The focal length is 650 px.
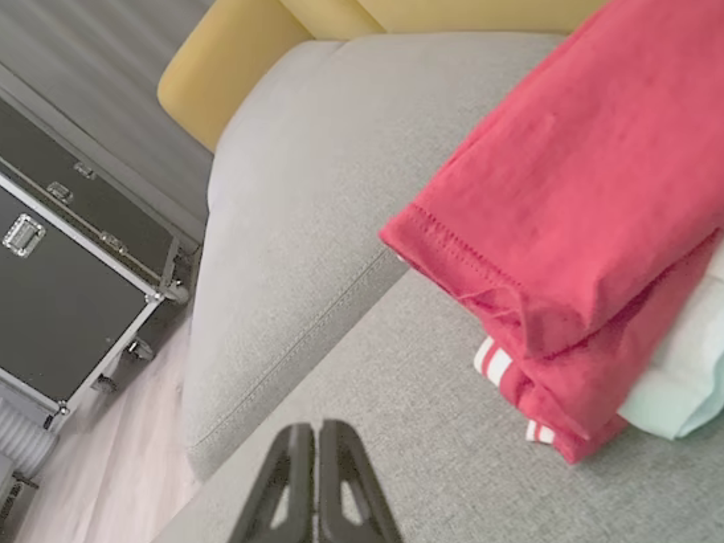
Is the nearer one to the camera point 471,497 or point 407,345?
point 471,497

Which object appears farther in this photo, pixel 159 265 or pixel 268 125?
pixel 159 265

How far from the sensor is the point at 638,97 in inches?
8.51

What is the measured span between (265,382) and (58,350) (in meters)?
2.356

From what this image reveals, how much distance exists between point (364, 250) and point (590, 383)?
43.3cm

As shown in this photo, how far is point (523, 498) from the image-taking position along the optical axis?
0.203 meters

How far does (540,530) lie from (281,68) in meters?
2.352

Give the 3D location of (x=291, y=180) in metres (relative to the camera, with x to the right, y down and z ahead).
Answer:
(-0.096, -0.120, 0.912)

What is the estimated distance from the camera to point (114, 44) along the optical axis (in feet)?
11.132

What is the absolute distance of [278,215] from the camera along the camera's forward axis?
0.837 m

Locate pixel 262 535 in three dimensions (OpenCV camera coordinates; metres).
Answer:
(-0.012, 0.032, 0.075)

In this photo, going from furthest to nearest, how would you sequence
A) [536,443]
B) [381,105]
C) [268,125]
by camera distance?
[268,125] → [381,105] → [536,443]

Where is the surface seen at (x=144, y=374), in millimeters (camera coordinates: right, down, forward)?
(-909, 421, 2641)

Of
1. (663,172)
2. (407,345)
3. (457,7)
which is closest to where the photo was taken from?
(663,172)

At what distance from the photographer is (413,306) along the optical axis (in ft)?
1.199

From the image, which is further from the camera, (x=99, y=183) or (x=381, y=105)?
(x=99, y=183)

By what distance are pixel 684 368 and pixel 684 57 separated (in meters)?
0.095

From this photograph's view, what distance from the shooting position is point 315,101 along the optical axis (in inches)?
48.72

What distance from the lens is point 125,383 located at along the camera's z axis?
279.2cm

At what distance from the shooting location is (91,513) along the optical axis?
1939 millimetres

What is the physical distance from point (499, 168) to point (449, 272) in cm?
3.8

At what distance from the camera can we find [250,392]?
0.607m

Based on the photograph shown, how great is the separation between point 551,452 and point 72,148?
11.637ft
